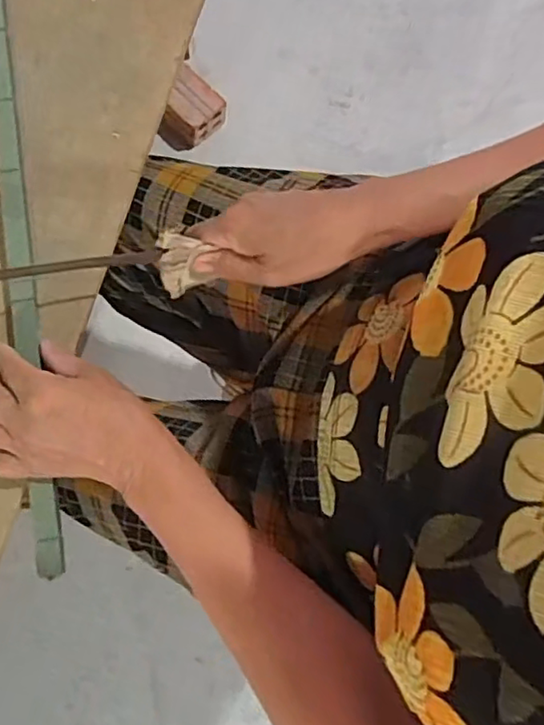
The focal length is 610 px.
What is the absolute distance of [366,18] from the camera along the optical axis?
1.112 m

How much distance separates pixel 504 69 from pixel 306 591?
105.8cm

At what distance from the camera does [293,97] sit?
1.057 meters

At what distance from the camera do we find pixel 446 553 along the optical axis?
0.852 ft

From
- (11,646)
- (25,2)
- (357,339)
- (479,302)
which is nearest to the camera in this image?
(479,302)

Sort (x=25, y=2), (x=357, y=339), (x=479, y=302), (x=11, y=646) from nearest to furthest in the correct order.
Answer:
(x=479, y=302) → (x=357, y=339) → (x=25, y=2) → (x=11, y=646)

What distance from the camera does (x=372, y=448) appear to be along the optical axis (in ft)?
1.198

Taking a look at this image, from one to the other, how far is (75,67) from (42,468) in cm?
32.0

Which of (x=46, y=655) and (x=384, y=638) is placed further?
(x=46, y=655)

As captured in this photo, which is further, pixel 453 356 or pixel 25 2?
pixel 25 2

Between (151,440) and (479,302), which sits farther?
(151,440)

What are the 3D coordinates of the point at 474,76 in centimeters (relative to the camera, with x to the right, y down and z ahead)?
(34.8, -51.1, 111.0)

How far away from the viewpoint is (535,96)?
1.099 meters

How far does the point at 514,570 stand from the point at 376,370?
159 mm

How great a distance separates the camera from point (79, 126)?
456mm

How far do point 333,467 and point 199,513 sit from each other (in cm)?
8.6

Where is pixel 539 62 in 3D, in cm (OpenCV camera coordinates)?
(45.7, -53.3, 112.0)

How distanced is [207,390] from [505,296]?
2.495ft

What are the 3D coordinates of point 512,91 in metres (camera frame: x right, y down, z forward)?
(0.404, -0.476, 1.103)

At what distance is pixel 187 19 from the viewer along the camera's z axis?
47.9 cm

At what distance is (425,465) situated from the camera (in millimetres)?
289

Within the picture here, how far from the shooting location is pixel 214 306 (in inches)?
20.58

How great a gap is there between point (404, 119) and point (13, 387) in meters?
0.911
